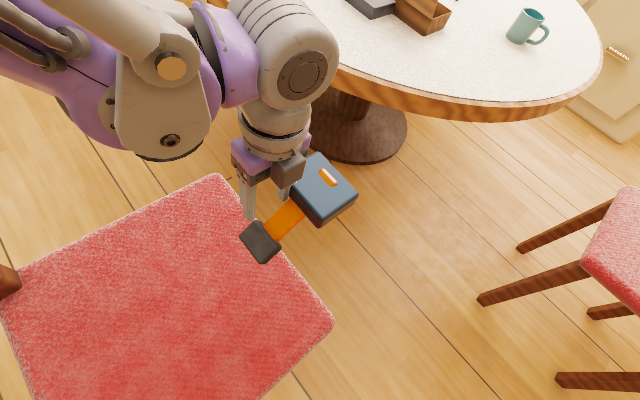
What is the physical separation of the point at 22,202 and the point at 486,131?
2.310 m

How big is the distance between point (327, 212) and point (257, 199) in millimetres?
910

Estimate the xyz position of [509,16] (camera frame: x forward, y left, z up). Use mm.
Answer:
(934, -609, 590)

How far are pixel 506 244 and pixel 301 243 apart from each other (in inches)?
39.34

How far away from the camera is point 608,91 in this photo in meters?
1.890

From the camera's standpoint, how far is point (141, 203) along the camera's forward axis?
116.3cm

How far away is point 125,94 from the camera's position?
0.129m

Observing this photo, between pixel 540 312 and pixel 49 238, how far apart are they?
6.435 feet

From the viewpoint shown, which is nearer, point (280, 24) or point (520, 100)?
point (280, 24)

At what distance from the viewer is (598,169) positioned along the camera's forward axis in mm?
1838

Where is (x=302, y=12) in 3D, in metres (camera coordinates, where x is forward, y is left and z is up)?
(0.194, 0.012, 0.125)

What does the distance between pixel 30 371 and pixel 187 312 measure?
0.766 feet

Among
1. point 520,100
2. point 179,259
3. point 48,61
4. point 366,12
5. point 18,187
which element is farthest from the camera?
point 18,187

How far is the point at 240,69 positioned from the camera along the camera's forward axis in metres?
0.182

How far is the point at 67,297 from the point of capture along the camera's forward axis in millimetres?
515

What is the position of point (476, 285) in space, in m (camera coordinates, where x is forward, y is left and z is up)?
(1.264, -0.681, -0.372)

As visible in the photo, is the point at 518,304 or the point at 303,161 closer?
the point at 303,161

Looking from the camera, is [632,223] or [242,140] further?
[632,223]

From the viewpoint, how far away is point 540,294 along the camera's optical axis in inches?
51.25

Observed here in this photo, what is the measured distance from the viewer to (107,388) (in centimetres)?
46.3

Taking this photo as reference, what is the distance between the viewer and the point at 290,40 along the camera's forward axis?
0.183 meters

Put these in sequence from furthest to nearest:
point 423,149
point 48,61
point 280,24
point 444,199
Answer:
point 423,149 → point 444,199 → point 280,24 → point 48,61

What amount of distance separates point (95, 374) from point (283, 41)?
0.586 metres
